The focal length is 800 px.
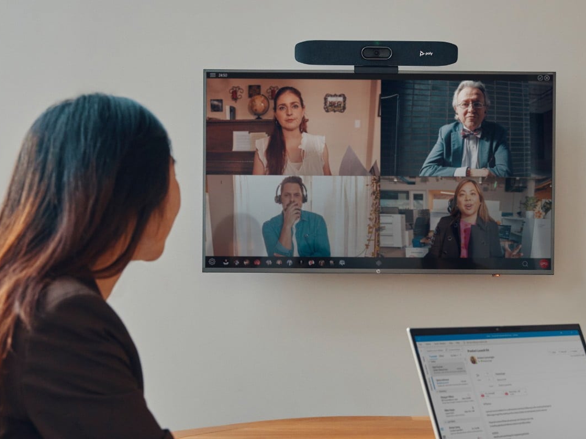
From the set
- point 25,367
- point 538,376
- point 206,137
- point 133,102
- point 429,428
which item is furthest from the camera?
point 206,137

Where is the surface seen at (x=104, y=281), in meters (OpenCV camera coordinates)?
(-0.28, 0.09, 1.21)

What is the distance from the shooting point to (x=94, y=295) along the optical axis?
1.06 metres

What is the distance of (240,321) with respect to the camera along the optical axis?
272 cm

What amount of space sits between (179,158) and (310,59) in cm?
56

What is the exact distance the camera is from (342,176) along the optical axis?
256 cm

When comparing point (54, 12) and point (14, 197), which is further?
point (54, 12)

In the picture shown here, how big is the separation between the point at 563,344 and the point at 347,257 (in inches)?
42.0

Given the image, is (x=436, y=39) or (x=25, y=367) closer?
(x=25, y=367)

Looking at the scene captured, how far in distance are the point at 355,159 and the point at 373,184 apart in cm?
10

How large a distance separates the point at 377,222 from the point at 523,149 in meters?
0.52

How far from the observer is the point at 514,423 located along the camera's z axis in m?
1.47

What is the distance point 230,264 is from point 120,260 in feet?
4.68

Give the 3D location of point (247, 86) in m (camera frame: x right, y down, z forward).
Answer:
(-0.14, -0.42, 2.56)

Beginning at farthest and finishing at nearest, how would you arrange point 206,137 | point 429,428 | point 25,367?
point 206,137
point 429,428
point 25,367

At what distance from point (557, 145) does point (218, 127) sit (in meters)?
1.13

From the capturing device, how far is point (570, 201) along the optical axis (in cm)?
268

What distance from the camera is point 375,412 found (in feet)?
8.92

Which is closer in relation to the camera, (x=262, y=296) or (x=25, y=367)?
(x=25, y=367)

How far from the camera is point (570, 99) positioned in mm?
2687

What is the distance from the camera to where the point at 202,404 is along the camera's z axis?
2744 millimetres

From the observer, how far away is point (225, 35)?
8.98 feet

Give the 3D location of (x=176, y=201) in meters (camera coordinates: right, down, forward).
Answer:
(-0.19, -0.03, 1.30)
